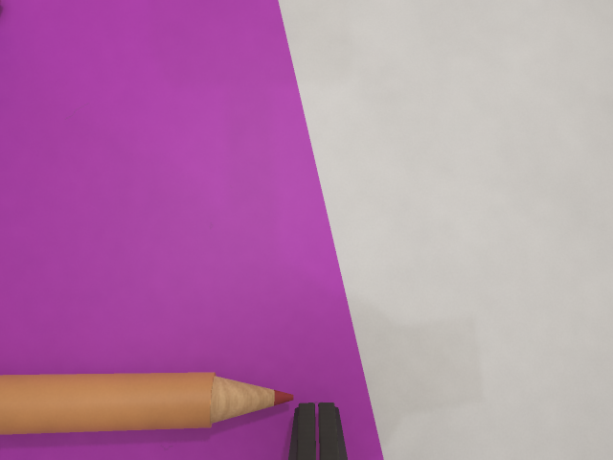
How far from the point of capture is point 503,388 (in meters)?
0.138

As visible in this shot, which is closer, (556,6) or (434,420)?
(434,420)

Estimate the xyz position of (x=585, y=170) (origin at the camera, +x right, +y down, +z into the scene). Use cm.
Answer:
(13.1, -2.8, 16.8)

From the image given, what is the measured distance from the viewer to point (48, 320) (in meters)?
0.120

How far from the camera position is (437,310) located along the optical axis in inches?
5.57

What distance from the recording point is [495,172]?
0.526 ft

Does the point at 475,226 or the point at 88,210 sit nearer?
the point at 88,210

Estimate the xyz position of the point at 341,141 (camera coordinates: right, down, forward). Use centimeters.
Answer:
(1.5, -3.8, 15.3)

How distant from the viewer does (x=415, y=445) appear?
0.422ft

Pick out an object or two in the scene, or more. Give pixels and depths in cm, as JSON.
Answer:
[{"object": "marker", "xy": [125, 402], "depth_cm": 10.4}]

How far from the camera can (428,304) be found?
0.464 ft

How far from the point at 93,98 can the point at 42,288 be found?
0.075 metres

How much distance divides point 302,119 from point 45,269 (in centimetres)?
11.1

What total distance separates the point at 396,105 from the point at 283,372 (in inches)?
4.81

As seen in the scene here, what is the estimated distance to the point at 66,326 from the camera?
0.396 ft

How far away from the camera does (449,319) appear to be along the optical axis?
141 millimetres

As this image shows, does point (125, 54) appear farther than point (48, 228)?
Yes

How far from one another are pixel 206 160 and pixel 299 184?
0.125 feet
